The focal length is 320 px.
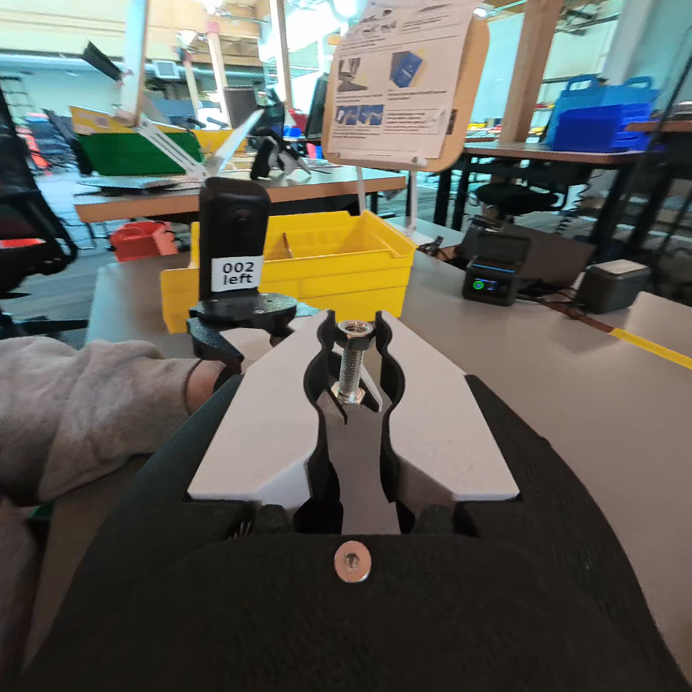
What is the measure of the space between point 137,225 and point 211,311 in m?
2.575

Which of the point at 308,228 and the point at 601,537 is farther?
the point at 308,228

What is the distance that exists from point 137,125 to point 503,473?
0.804 m

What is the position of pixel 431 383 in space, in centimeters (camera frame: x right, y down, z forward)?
(2.5, 1.1, 9.2)

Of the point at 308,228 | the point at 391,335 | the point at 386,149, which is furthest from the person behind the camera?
the point at 386,149

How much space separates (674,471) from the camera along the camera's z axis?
24.1cm

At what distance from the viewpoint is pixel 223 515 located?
2.44 inches

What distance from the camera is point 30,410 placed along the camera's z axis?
241mm

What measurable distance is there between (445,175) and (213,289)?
2.320m

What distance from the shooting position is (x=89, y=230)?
3.150 metres

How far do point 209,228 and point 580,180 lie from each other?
189.4cm

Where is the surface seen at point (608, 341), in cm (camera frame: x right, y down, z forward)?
(32.8, -0.7, 38.3)

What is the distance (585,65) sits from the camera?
3384mm

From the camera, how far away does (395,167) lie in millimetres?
626

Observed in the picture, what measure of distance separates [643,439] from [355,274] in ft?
1.030

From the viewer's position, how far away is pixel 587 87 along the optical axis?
1556mm

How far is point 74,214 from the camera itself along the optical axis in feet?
11.647

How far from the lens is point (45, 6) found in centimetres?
391.2

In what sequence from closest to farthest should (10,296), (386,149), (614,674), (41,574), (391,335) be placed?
(614,674) < (391,335) < (41,574) < (386,149) < (10,296)

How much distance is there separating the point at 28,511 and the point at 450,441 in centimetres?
32.5

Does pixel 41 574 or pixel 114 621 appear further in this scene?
pixel 41 574

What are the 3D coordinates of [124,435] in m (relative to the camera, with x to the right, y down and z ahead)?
(-0.165, 0.066, 0.246)

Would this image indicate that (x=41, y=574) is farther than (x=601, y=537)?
Yes
